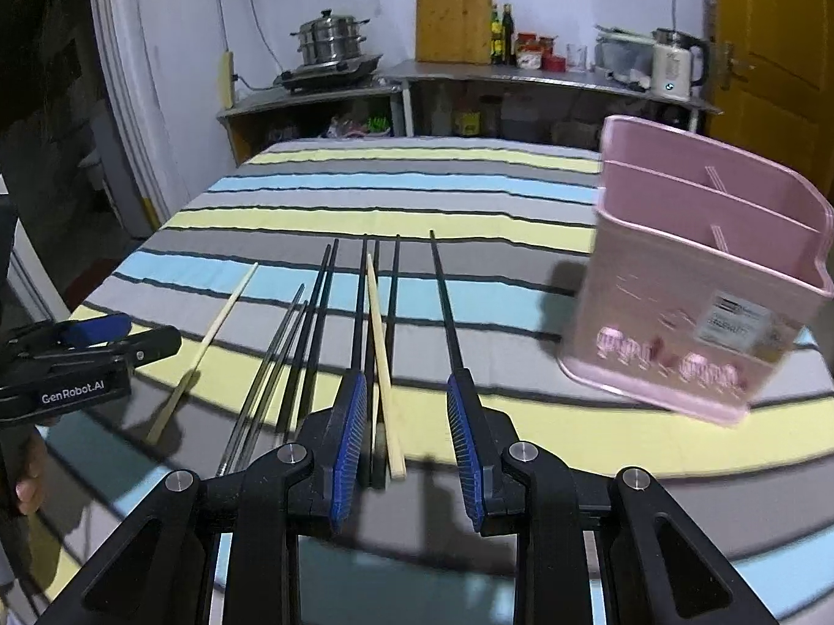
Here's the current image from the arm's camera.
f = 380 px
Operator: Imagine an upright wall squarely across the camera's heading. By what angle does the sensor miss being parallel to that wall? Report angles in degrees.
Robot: 44
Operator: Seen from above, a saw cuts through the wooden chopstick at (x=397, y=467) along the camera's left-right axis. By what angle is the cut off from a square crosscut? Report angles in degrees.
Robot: 6
